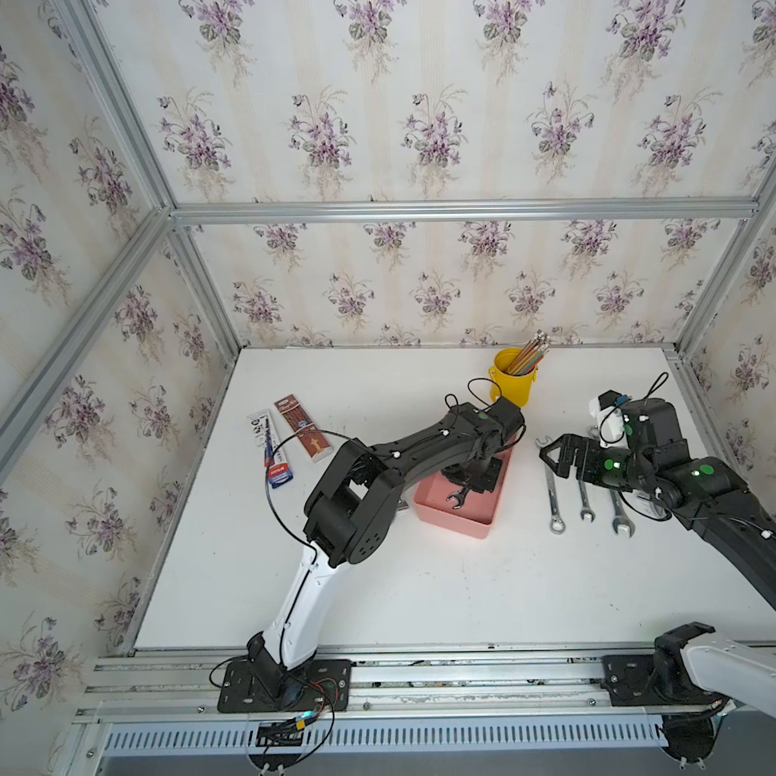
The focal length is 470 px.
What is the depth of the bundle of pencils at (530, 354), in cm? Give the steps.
Edge pixels: (517, 375), (544, 332)
Actual size ≈ 11.3 cm
Apparent size = √((544 − 517)² + (375 − 332)²) = 51 px
Distance from the camera = focal length × actual size / apparent size = 470 × 11.3 / 51 = 104.1 cm
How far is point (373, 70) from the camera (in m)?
0.804
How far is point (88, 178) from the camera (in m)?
0.767
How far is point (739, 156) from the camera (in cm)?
91.2
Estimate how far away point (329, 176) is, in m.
0.937
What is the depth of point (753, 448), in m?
1.029
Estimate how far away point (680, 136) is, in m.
0.892
